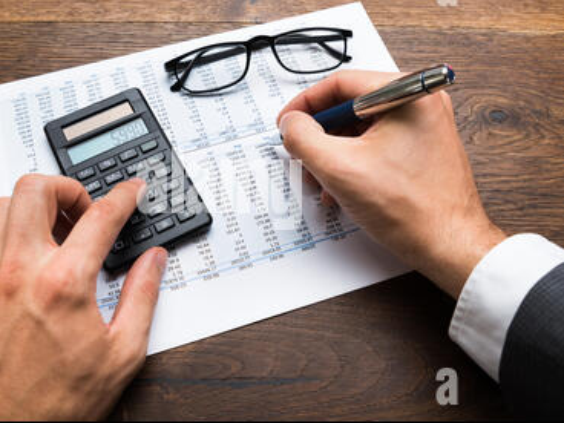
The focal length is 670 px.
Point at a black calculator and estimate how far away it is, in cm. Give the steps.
Position in the image: (123, 158)
Edge pixels: (85, 109), (180, 239)
Span in pixels = sqrt((180 - 85)^2 + (239 - 109)^2) = 161 px
True span: about 11.1 cm
Depth = focal length * true span / span in pixels = 670 * 11.1 / 161 = 46.2 cm
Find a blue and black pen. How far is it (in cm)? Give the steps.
Position in the image: (386, 97)
Edge pixels: (319, 123), (452, 71)
Span in pixels = sqrt((452 - 319)^2 + (123 - 71)^2) = 143 px
True span: about 8.8 cm
Depth = focal length * true span / span in pixels = 670 * 8.8 / 143 = 41.2 cm
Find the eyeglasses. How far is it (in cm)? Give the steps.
Position in the image: (239, 55)
Edge pixels: (167, 71), (353, 34)
Span in pixels = sqrt((353 - 167)^2 + (71 - 34)^2) = 190 px
True span: about 14.6 cm
Depth = focal length * true span / span in pixels = 670 * 14.6 / 190 = 51.5 cm
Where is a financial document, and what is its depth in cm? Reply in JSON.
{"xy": [226, 172], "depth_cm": 47.4}
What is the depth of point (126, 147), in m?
0.464
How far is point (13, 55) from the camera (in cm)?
52.0
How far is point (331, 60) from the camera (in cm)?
51.7
